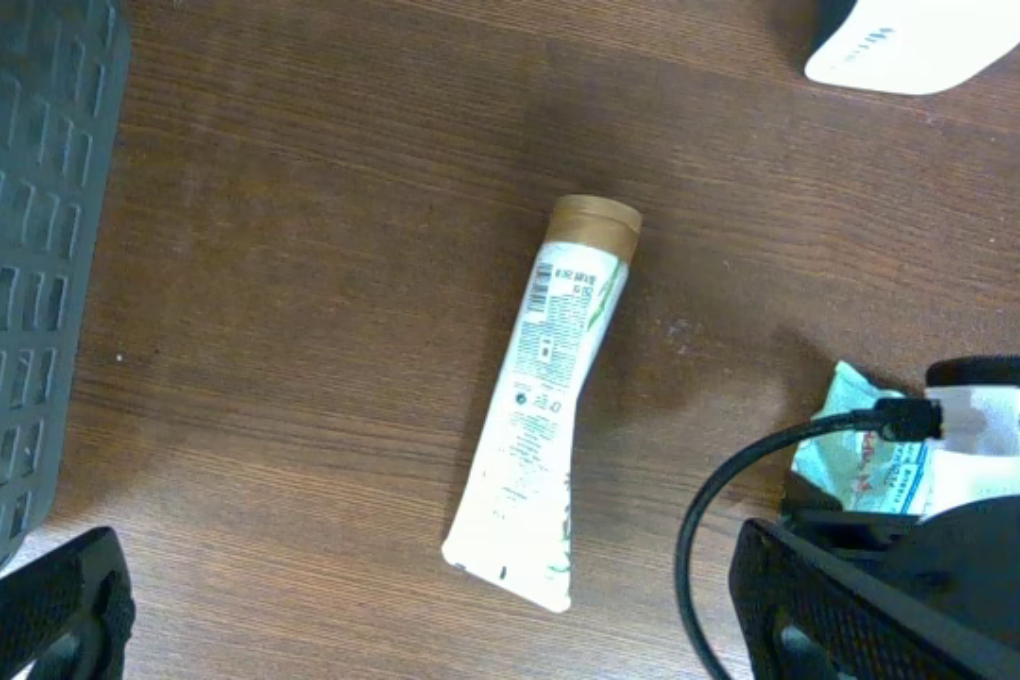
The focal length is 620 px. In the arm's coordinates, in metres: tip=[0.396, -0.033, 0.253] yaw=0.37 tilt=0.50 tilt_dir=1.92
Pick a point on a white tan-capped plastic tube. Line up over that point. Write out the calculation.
White tan-capped plastic tube: pixel (510, 531)
Spot straight below the gripper: (426, 417)
Gap right in the picture ≈ 0.045 m
Gap up in the picture ≈ -0.057 m
Picture right, in the arm's axes = (cos(yaw), sin(yaw)) = (cos(0.37), sin(0.37)) = (0.932, 0.362)
Picture up, in the arm's axes = (-sin(yaw), cos(yaw)) = (-0.362, 0.932)
Move = gap right × picture right + gap up × picture up = 0.045 × (0.932, 0.362) + (-0.057) × (-0.362, 0.932) = (0.063, -0.037) m
Goal = tip + move = (0.396, -0.033) + (0.063, -0.037) = (0.459, -0.070) m
Distance to move = √(0.063² + (-0.037)²) = 0.073 m
Already lined up (within 0.02 m)? 0.073 ≥ 0.02, so no
